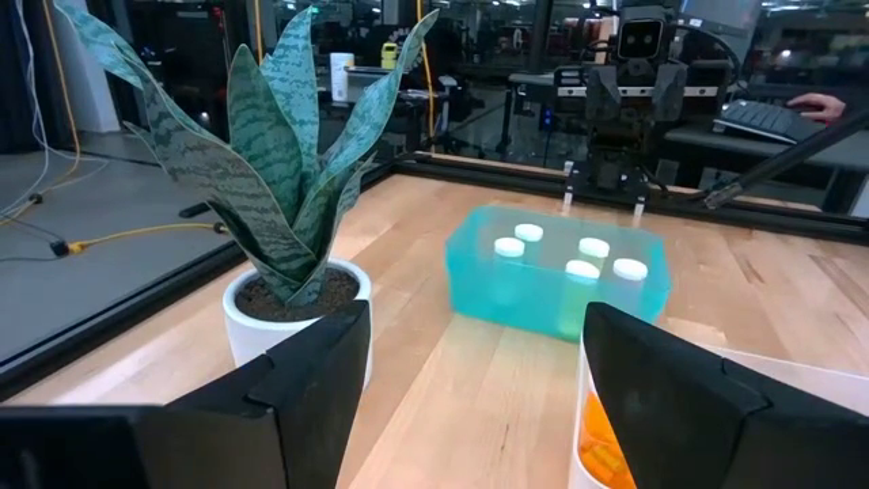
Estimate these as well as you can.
Is 740 mm more than the distance from the fingertips to the white lid seen at [629, 269]?
Answer: Yes.
How far does the white cap seen at [530, 231] lie from the point of view of this shot (mm)?
Answer: 437 mm.
left or right of the jaws: the white cap seen at [530, 231]
Answer: Right.
